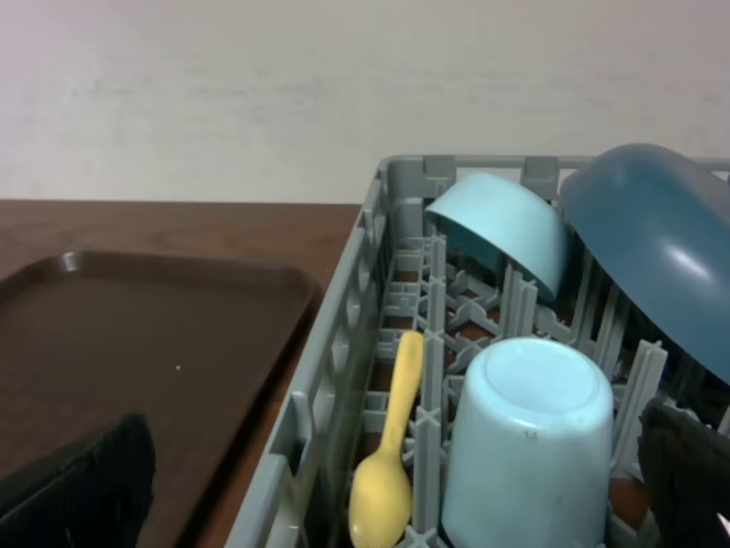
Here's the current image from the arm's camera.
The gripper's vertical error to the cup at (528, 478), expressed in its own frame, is 2.9 inches down.
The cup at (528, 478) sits 4.4 inches from the gripper's fingertips.
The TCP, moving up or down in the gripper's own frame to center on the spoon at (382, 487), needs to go 5.0 inches down.
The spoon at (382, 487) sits 6.5 inches from the gripper's fingertips.
